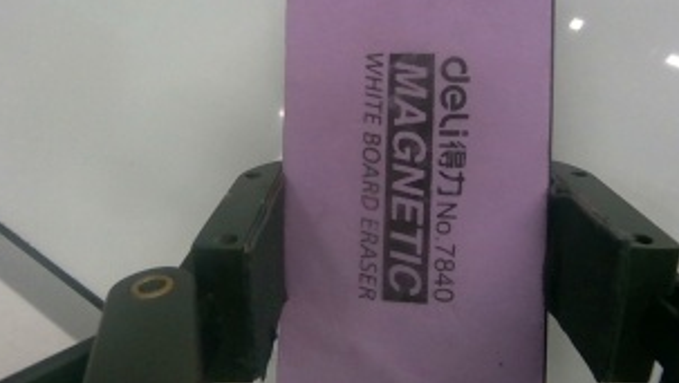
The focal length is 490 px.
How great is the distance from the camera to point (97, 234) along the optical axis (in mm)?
155

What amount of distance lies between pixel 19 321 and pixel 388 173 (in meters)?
0.161

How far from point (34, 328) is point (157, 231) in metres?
0.070

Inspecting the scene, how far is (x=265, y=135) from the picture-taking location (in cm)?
13.4

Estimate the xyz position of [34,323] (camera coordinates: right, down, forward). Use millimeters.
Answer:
(-106, 46, 178)

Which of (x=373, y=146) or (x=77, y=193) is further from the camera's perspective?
(x=77, y=193)

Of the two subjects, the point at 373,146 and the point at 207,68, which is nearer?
the point at 373,146

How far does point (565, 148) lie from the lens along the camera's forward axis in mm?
107

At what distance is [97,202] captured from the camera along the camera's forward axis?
155 millimetres

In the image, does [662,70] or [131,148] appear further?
[131,148]

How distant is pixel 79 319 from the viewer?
0.180m

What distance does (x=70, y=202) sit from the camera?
159 millimetres

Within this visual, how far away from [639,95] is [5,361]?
0.203m

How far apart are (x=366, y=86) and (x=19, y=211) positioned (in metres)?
0.143

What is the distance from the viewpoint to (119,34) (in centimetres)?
15.2

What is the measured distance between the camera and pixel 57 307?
0.182 m

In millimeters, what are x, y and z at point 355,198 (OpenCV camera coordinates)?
(3, 1, 84)
